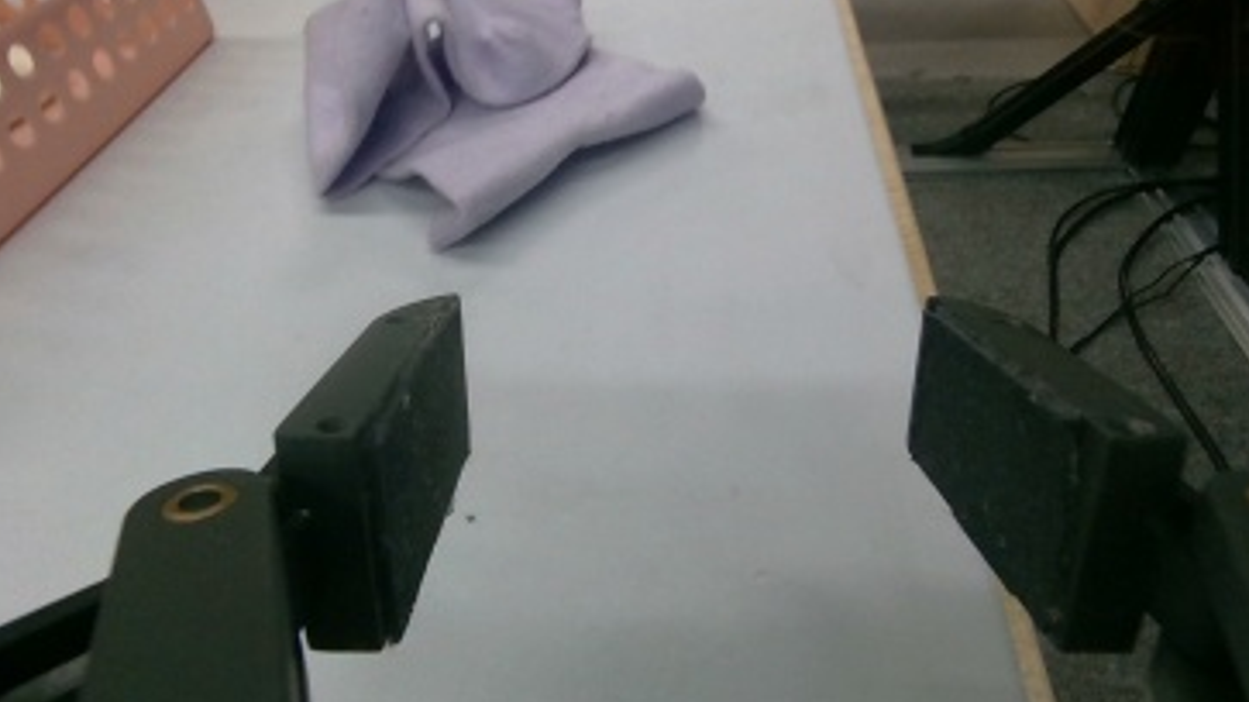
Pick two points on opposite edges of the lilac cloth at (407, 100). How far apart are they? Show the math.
True size ≈ 10.1 cm
Edge pixels: (312, 155), (578, 5)
Size in pixels = √((578 − 312)² + (155 − 5)²) = 305 px
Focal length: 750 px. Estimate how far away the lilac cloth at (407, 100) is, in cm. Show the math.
Distance from the camera = focal length × true size / size in pixels = 750 × 10.1 / 305 = 24.8 cm
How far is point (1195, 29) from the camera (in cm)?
108.3
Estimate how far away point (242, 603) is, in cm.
5.5
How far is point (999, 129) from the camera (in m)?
1.279
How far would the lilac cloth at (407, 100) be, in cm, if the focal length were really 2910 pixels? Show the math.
Distance from the camera = focal length × true size / size in pixels = 2910 × 10.1 / 305 = 96.4 cm
